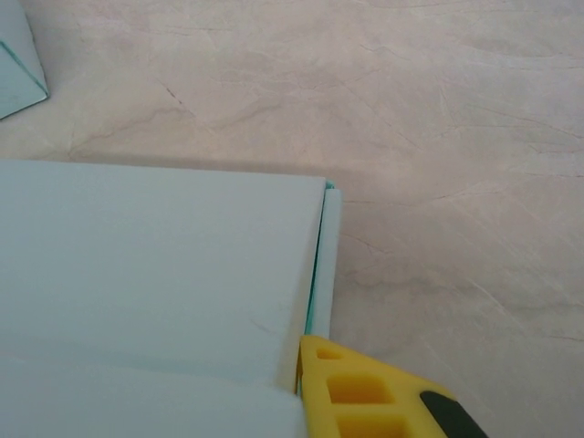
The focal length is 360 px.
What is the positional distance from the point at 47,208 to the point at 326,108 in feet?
0.468

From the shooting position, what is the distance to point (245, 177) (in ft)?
0.480

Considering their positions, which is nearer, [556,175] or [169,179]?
[169,179]

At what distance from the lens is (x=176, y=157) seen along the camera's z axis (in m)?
0.196

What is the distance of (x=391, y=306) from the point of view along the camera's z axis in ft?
0.496

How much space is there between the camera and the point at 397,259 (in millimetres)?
159

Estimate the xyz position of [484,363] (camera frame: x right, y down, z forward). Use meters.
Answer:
(0.077, 0.056, 0.138)

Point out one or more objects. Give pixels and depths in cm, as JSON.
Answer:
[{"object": "pale panel", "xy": [155, 274], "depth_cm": 10.7}]

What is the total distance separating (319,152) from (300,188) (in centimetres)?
5.2

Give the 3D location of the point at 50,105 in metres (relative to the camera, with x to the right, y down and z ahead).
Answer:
(-0.149, -0.072, 0.223)

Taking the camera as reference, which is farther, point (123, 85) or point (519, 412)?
point (123, 85)

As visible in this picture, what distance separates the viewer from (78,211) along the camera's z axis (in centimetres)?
13.0

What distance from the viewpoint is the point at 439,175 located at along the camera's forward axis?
0.175 metres

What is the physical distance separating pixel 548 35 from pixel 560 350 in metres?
0.179

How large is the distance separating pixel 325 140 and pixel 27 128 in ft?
0.595

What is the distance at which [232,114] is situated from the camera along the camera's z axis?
20.5cm

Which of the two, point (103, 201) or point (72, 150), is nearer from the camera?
point (103, 201)

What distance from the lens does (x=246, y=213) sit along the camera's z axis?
0.129 meters
